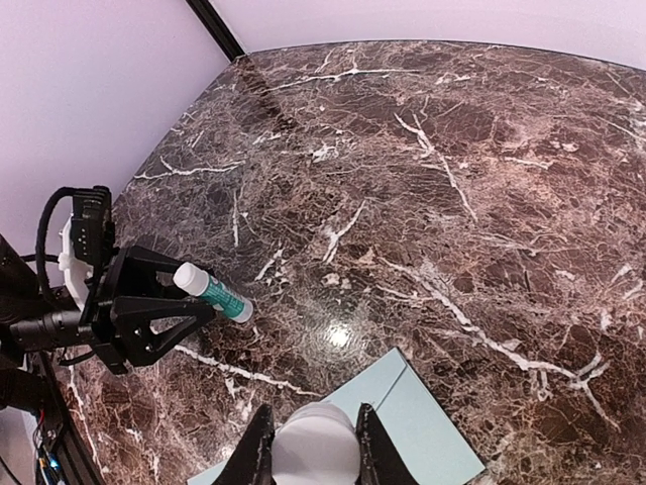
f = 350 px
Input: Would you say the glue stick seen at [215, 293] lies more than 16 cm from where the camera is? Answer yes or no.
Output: Yes
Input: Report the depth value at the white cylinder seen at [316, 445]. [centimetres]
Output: 7.4 cm
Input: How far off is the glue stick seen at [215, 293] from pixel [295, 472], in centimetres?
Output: 21.3 cm
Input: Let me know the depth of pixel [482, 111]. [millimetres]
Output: 316 mm
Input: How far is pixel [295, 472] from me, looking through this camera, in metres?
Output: 0.072 m
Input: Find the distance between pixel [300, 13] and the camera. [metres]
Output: 0.527 m
